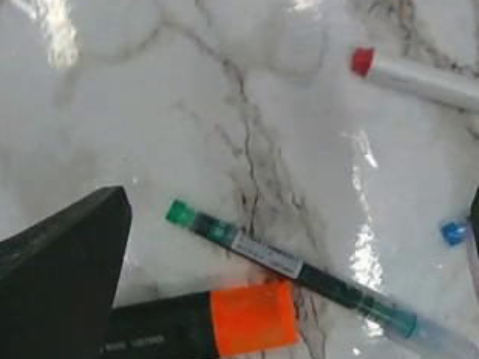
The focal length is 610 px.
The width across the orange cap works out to 3.1 cm.
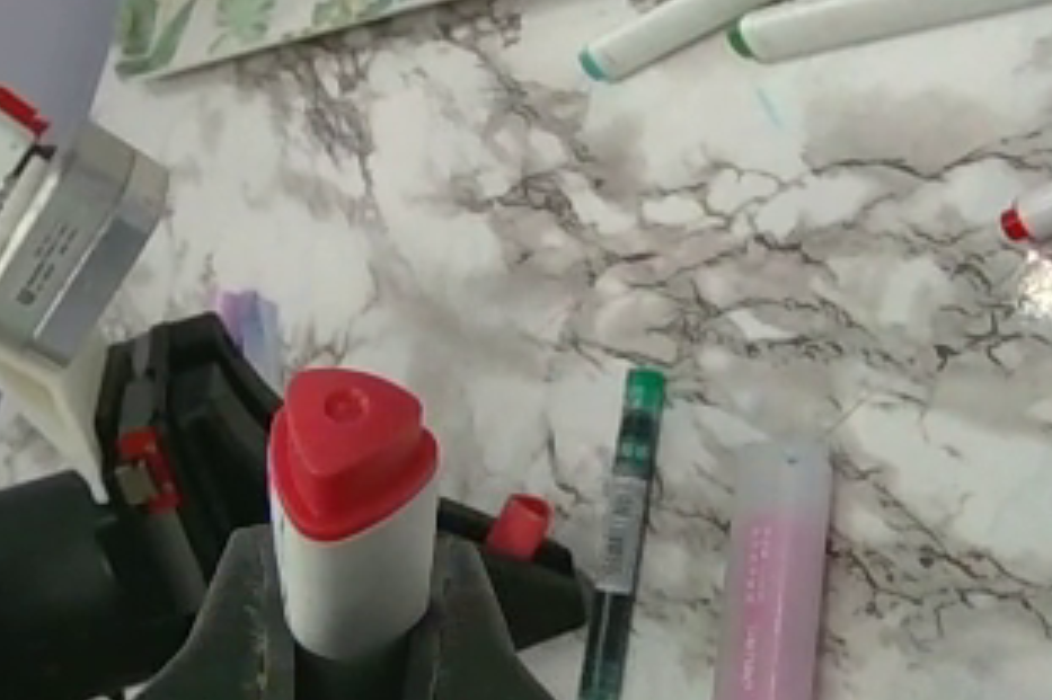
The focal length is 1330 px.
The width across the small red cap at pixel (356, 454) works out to 1.2 cm.
